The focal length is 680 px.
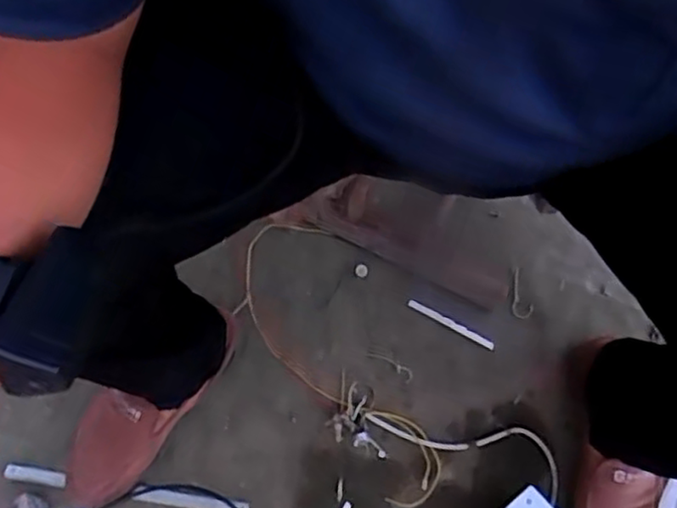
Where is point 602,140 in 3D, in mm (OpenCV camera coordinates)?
(128, -55, 324)

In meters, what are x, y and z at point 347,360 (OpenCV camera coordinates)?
(0.011, 0.127, 0.806)

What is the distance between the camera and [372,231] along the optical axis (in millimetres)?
832

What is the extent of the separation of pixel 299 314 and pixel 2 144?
1.830 feet

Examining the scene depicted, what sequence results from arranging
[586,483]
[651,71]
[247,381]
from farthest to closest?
[247,381], [586,483], [651,71]

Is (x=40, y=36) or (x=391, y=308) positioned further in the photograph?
(x=391, y=308)

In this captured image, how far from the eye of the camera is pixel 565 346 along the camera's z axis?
2.655ft

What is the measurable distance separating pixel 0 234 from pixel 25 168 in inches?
1.26

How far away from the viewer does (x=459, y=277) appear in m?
0.84

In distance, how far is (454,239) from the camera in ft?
2.77

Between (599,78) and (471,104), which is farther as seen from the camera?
(471,104)

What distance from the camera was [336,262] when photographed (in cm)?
84.8

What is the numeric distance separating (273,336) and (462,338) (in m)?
0.23

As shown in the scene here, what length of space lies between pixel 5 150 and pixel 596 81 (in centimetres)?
25.9

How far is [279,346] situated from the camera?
0.82 m

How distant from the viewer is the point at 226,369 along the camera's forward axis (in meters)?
0.81

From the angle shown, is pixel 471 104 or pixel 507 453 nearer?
pixel 471 104

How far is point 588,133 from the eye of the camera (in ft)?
1.06

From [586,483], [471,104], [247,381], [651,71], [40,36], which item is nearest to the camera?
[651,71]

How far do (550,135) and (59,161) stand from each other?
0.24m

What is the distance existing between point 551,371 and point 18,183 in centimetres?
65.8

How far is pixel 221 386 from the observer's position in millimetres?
802

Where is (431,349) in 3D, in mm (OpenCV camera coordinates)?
(114, 116, 817)
